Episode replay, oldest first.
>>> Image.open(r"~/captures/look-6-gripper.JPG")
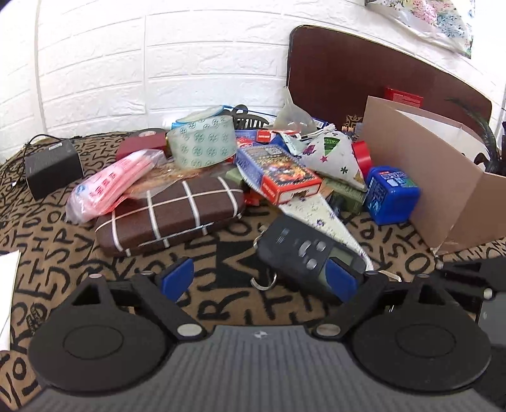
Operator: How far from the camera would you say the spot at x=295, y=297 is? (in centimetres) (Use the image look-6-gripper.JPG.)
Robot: 15.8 cm.
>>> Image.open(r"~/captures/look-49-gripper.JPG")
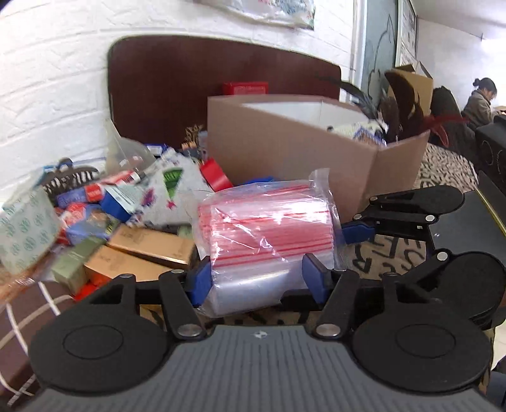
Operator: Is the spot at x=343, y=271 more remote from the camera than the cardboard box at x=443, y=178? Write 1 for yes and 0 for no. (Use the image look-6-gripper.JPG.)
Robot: 0
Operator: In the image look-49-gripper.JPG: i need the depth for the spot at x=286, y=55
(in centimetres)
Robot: 54.8 cm.
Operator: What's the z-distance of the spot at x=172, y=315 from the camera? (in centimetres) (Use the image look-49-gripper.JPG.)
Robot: 6.6 cm.
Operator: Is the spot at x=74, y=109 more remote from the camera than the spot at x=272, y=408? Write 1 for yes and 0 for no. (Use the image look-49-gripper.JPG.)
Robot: 1
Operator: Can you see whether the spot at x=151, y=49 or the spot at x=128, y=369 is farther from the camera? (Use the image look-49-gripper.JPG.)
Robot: The spot at x=151, y=49.
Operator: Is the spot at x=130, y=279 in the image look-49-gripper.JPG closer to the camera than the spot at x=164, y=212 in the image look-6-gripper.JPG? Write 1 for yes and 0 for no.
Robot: 1
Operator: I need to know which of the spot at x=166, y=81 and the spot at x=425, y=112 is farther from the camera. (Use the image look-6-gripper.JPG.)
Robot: The spot at x=166, y=81.
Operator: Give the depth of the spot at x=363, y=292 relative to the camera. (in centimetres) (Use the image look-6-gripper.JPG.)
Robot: 7.9 cm.
